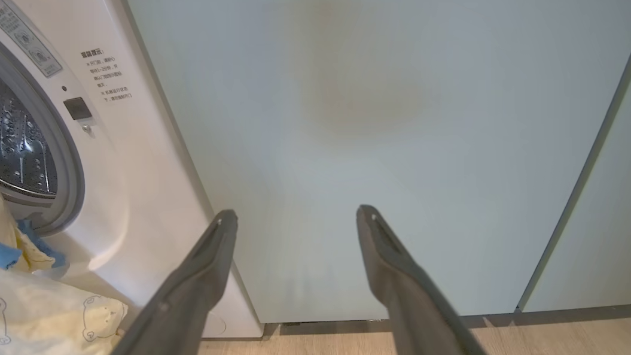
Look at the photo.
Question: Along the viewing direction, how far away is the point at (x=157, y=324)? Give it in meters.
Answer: 0.06

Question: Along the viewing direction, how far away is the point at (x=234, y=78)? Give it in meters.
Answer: 0.26

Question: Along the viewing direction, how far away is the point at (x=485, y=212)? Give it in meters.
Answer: 0.35

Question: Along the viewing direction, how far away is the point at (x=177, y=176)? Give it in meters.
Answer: 0.32

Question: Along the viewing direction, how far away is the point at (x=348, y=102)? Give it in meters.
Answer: 0.27

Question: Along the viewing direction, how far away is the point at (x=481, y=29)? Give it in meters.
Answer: 0.24

